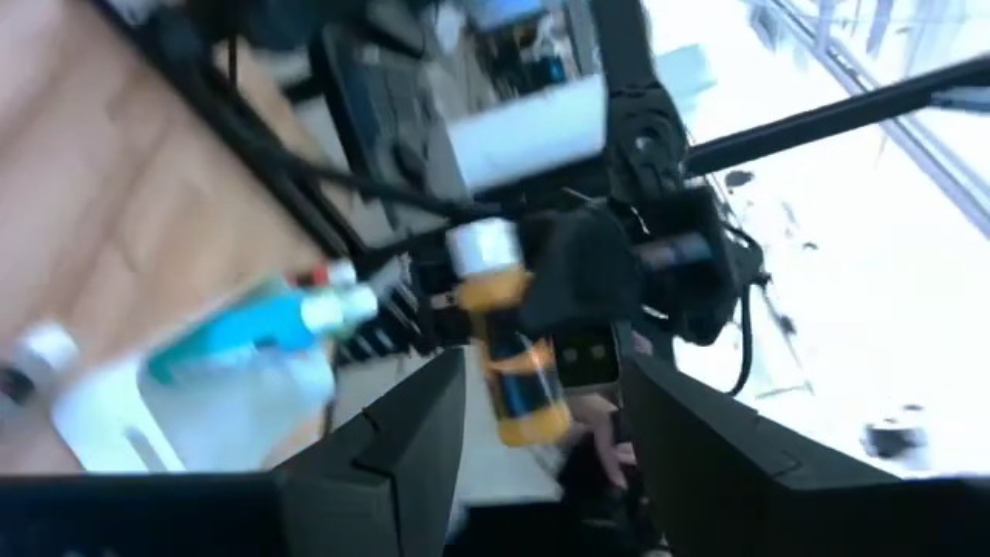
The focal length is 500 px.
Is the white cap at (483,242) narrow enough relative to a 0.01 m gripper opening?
no
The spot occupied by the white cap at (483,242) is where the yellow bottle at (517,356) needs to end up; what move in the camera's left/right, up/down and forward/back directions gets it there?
left: 0.015 m, then up: 0.049 m, then forward: 0.004 m
